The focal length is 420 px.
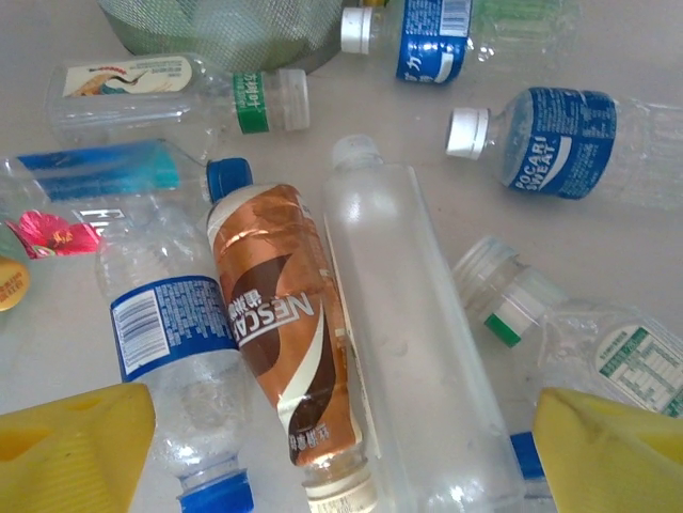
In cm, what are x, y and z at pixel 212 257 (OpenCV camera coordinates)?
(-6.8, 0.0, 22.6)

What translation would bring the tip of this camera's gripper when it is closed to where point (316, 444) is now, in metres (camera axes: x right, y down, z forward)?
(-0.012, 0.051, 0.095)

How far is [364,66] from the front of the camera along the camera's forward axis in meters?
0.34

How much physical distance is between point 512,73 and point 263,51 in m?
0.18

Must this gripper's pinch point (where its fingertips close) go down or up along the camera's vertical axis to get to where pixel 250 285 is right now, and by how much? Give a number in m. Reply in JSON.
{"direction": "up", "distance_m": 0.020}

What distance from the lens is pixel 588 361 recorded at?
0.606 ft

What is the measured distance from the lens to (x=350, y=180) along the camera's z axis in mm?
230

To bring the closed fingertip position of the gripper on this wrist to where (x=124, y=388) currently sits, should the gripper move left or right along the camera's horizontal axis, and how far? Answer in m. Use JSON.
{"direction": "left", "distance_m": 0.046}

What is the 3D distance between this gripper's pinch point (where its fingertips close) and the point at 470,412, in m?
0.10

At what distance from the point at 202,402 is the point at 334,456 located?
0.06m

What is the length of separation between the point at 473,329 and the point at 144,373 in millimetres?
163

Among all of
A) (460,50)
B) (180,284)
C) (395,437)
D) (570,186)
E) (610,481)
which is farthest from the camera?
(460,50)

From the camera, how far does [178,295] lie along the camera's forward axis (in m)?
0.20

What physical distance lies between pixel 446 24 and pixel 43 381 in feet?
1.09

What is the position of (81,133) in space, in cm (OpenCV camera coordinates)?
(-15.9, -7.6, 25.6)

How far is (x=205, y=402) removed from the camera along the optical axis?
0.604ft

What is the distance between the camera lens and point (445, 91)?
0.33m

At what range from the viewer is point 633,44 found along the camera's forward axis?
343 mm

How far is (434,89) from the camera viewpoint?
327 mm

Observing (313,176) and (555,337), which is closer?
(555,337)

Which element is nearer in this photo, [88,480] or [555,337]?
[88,480]

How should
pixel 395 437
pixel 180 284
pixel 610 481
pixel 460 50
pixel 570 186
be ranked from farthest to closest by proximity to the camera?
pixel 460 50 → pixel 570 186 → pixel 180 284 → pixel 395 437 → pixel 610 481

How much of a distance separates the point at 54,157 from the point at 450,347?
250 millimetres

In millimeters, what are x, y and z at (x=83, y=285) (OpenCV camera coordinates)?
(-163, 19, 265)

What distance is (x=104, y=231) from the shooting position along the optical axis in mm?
238

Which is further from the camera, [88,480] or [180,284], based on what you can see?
[180,284]

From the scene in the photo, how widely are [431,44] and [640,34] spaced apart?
0.669 ft
